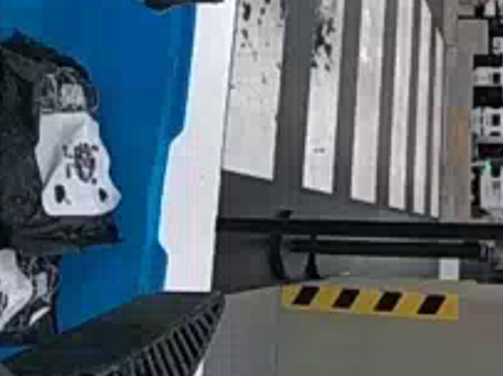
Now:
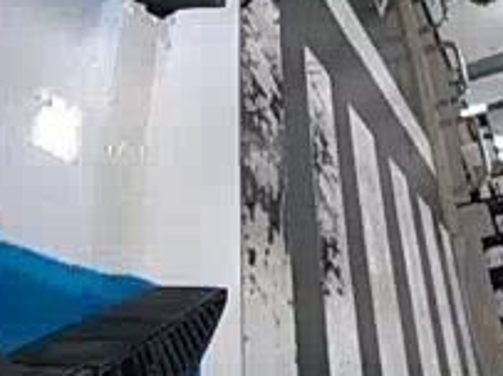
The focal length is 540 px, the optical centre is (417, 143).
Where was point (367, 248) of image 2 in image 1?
[362, 36]
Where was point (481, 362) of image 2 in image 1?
[445, 165]
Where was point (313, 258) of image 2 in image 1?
[307, 29]
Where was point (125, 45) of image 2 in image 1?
out of view
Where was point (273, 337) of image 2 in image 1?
[258, 93]
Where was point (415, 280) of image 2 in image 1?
[401, 77]
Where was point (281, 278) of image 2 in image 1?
[273, 40]
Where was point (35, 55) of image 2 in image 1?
out of view
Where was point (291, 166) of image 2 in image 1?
out of view
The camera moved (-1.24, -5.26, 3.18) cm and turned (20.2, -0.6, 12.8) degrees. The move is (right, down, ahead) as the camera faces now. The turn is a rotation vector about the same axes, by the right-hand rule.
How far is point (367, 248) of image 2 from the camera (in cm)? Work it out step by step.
Match in image 1: (362, 36)
Lens distortion: small
Without the rotation = (362, 36) rotated by (-20.2, 0.6, -12.8) degrees = (367, 241)
Disparity in y = 241 - 248 = -7 px, too small to triangulate
Depth by eye ≈ 354.2 cm
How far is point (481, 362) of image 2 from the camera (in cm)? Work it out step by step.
Match in image 1: (445, 165)
Lens distortion: small
Without the rotation = (445, 165) rotated by (-20.2, 0.6, -12.8) degrees = (480, 357)
Disparity in y = 357 - 362 = -5 px, too small to triangulate
Depth by eye ≈ 652.7 cm
